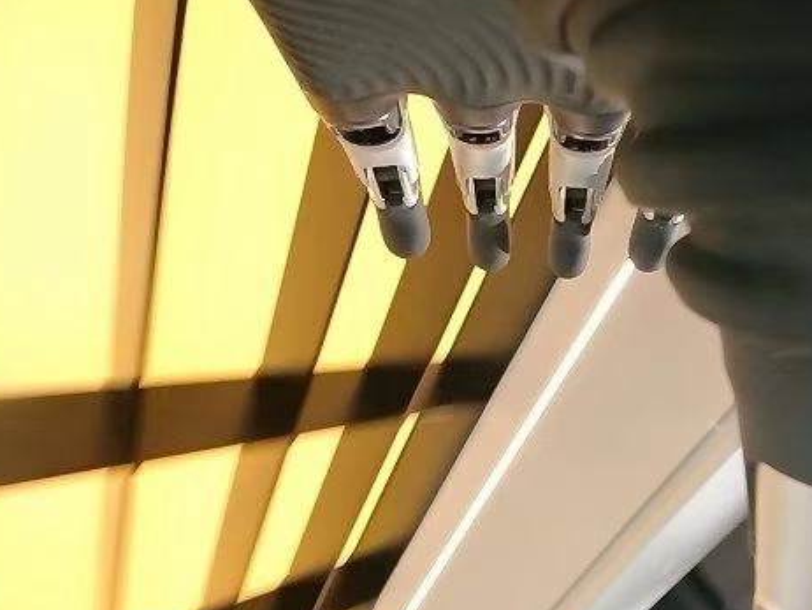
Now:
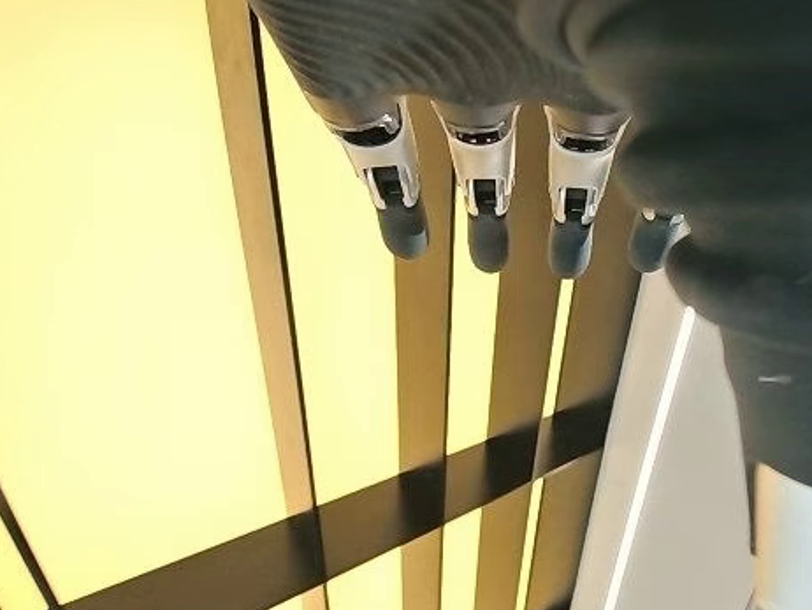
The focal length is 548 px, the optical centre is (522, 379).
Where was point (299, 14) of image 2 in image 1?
on the gripper
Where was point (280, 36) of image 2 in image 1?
on the gripper
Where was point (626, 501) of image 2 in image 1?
[493, 460]
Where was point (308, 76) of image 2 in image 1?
on the gripper
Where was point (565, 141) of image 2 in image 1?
on the gripper
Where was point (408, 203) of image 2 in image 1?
on the gripper
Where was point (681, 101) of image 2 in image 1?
on the gripper
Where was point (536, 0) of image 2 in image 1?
on the gripper
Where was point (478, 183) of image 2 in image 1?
on the gripper
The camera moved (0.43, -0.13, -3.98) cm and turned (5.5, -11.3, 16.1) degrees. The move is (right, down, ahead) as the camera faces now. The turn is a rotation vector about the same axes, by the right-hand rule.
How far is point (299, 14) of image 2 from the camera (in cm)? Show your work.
Same point in image 1: it moves with the camera, so can't triangulate
Depth by eye ~ 7.5 cm
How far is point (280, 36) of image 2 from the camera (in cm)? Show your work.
Same point in image 1: it moves with the camera, so can't triangulate
Depth by eye ~ 8.1 cm
